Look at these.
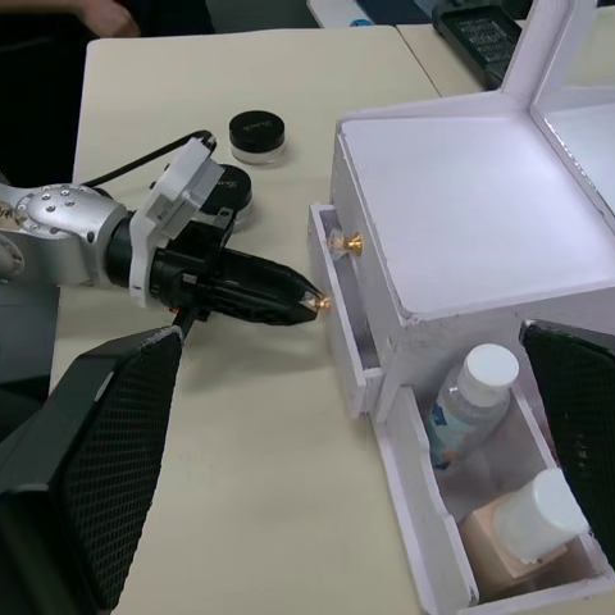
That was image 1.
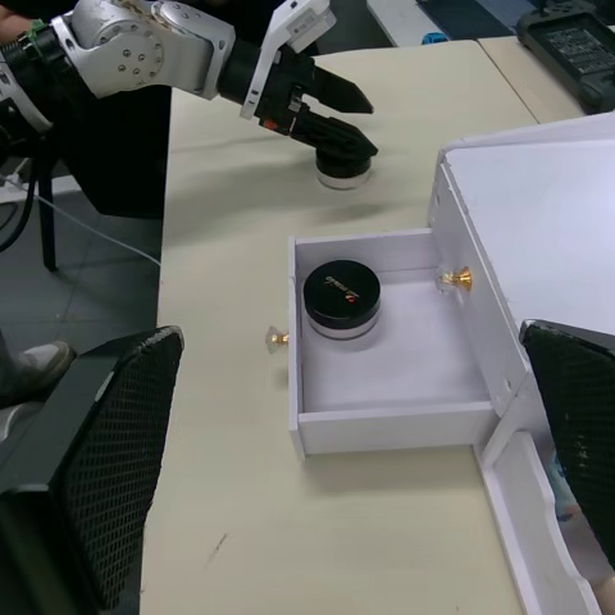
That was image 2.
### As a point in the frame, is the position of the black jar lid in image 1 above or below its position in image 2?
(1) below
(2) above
(2)

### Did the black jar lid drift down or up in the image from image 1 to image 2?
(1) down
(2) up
(1)

